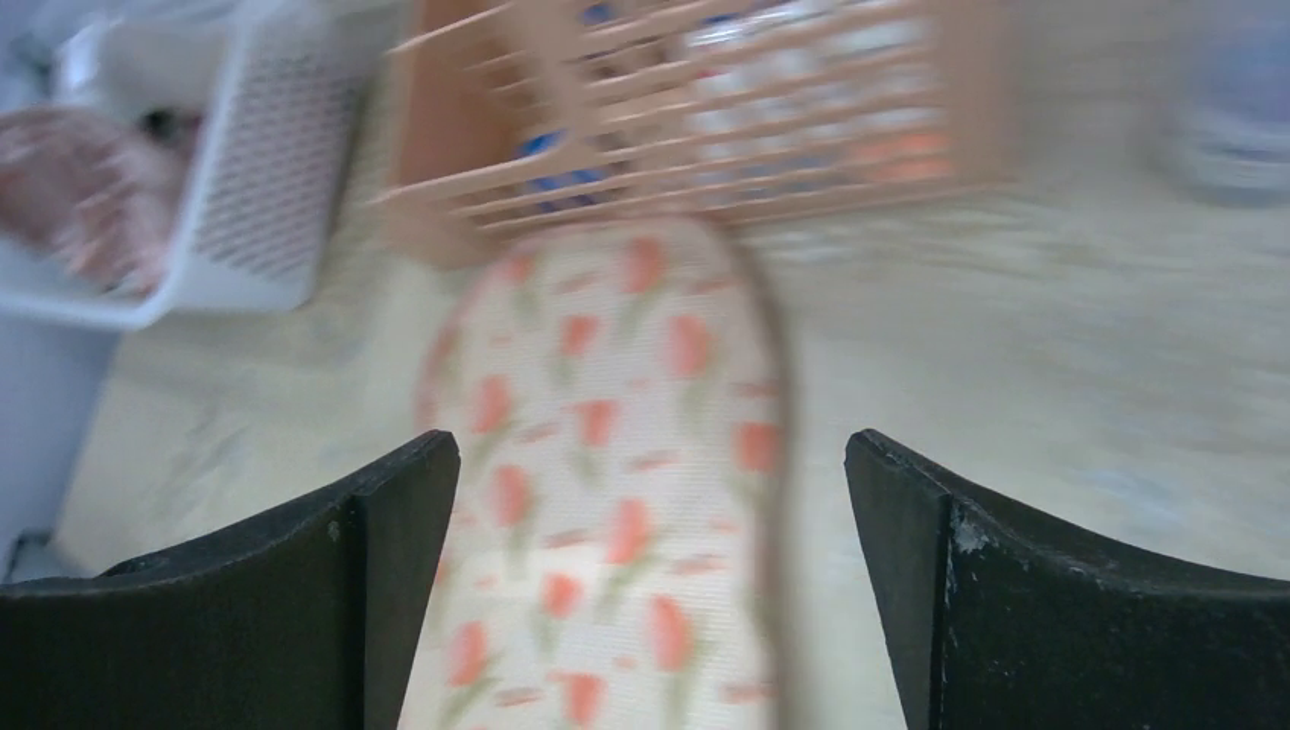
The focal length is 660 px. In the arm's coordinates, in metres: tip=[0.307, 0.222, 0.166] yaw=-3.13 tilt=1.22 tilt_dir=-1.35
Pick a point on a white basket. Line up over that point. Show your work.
White basket: at (253, 227)
Where the gripper would land: (831, 495)
Gap right in the image ~ -0.322 m
Gap up in the image ~ 0.170 m
Image right, in the arm's axes = (cos(yaw), sin(yaw)) = (cos(-3.13), sin(-3.13)) = (-1.000, -0.012)
Image up, in the arm's axes = (-sin(yaw), cos(yaw)) = (0.012, -1.000)
Move = gap right * image right + gap up * image up = -0.322 * (-1.000, -0.012) + 0.170 * (0.012, -1.000) = (0.324, -0.166) m
New position = tip + move = (0.307, 0.222) + (0.324, -0.166) = (0.631, 0.056) m
Length of the move = sqrt(0.324**2 + (-0.166)**2) = 0.364 m
Lined up before the move (within 0.02 m)? 0.364 >= 0.02, so no
